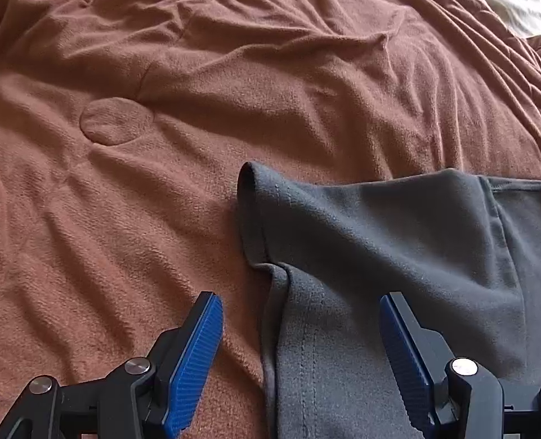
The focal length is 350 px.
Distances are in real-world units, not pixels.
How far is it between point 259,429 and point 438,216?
0.159 meters

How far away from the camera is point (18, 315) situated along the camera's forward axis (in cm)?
13.8

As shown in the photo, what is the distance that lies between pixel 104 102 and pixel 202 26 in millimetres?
102

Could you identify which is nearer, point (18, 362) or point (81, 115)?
point (18, 362)

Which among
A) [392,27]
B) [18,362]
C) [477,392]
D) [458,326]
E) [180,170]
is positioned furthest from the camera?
[392,27]

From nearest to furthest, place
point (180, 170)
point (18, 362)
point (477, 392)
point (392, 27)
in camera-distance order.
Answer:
point (477, 392)
point (18, 362)
point (180, 170)
point (392, 27)

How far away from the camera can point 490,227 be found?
0.669ft

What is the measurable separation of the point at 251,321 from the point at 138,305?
0.183ft

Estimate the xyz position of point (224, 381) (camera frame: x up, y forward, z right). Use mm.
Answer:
(-74, 146, -22)

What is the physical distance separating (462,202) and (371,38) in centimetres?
15.8

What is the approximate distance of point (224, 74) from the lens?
23.2cm

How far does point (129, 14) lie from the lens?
24.8 cm

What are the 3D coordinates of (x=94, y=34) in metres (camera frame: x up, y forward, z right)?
(0.152, 0.232, -0.150)

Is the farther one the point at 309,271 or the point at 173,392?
the point at 309,271

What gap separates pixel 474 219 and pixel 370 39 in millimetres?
171

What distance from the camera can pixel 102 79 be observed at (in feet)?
0.728

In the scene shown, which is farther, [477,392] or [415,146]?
[415,146]

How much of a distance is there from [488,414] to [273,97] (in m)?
0.220

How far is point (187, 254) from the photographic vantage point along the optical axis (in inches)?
6.91

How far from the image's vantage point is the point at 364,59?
0.256 meters

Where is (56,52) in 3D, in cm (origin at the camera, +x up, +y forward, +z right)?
(13.2, 21.7, -17.6)

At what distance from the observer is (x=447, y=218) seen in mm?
197

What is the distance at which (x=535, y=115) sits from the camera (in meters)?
0.276
